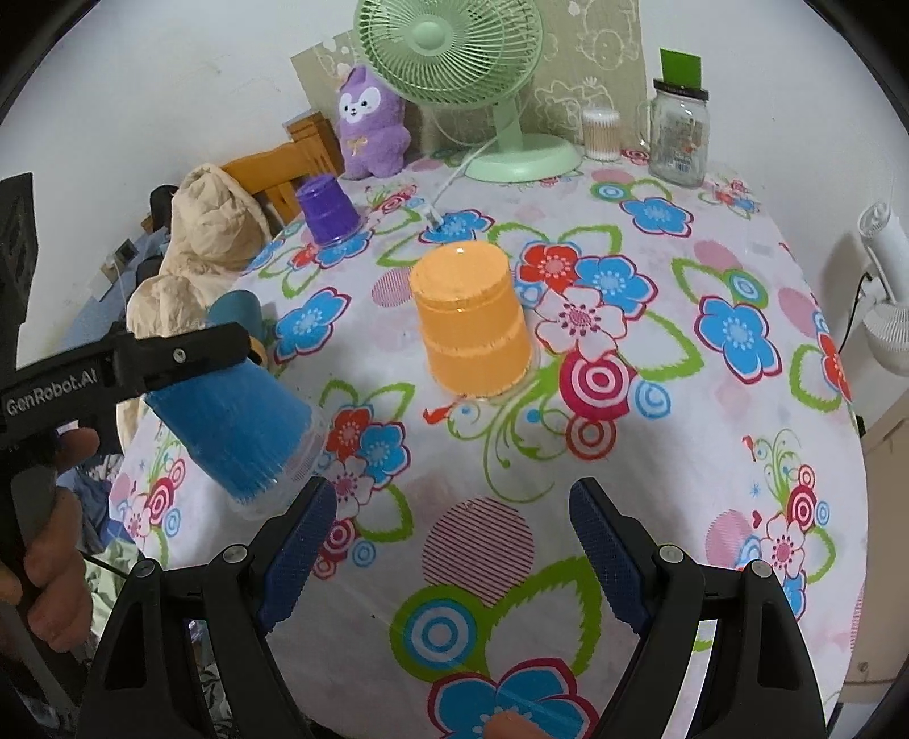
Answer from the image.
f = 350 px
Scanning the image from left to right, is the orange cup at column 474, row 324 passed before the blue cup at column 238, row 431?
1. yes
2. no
2.

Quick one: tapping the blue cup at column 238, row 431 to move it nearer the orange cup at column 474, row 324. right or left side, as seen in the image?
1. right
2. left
2.

